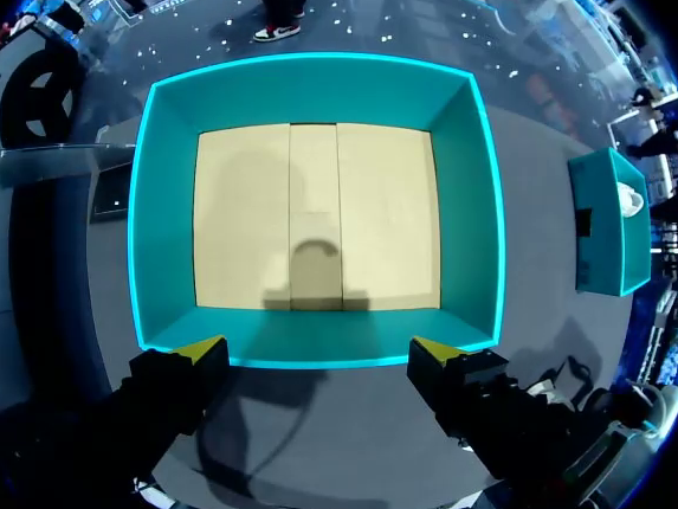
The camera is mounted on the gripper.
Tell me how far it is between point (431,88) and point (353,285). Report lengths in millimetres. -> 272 millimetres
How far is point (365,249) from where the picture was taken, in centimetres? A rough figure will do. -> 33 centimetres
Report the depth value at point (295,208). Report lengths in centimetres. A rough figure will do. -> 32 centimetres
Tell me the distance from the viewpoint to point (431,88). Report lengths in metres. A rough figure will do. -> 0.23 metres
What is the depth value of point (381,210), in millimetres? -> 332 millimetres
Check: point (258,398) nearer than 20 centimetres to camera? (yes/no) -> no
